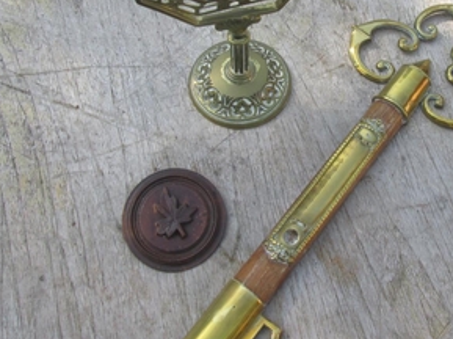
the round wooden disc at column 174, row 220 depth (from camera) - 1.09 m
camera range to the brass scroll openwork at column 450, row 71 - 1.20 m
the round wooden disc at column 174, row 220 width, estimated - 0.09 m
